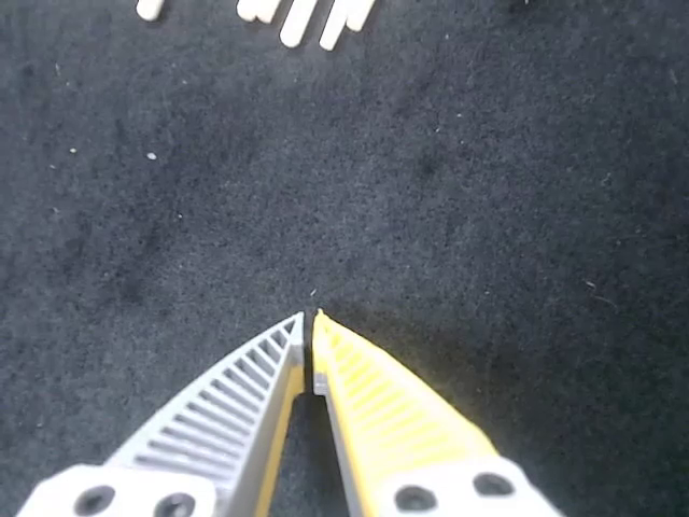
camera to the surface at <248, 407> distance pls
About 9.5 cm.
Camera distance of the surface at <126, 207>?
14.2 cm, roughly.
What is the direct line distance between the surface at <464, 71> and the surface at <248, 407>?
Estimated: 10.5 cm.
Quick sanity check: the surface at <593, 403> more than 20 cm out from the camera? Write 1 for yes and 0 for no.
0
